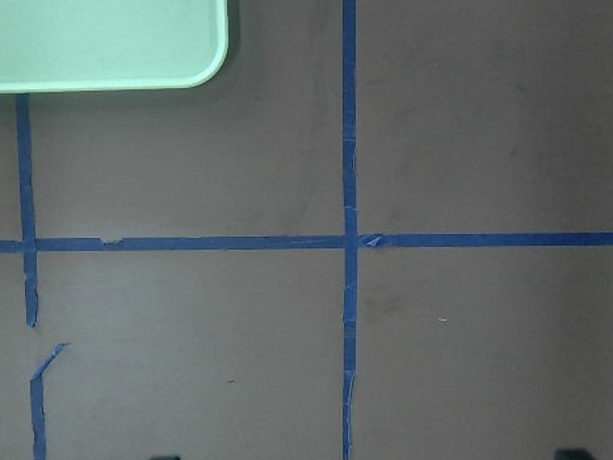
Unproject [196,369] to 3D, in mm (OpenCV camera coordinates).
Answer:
(-86, 109, 474)

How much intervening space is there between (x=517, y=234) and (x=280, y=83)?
8.41 inches

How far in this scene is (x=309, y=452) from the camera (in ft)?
1.57

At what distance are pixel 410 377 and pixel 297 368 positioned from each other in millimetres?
89

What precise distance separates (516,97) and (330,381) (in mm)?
259

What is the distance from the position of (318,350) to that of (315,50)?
227 mm

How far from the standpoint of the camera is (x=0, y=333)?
47.1cm

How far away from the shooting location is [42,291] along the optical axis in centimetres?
46.8

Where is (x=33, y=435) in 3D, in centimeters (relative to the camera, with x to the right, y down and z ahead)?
(-21.5, 16.2, 47.8)

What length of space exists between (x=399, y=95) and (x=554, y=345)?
22.9cm

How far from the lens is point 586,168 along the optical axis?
1.511ft

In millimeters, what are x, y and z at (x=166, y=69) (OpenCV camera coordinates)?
(-103, -118, 452)

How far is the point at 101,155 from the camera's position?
18.10 inches

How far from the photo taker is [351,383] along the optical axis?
47.5cm

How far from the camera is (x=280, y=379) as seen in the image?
47.4 cm

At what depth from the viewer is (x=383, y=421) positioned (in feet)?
1.56

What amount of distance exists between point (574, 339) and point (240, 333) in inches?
10.28

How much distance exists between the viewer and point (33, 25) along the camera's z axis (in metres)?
0.45
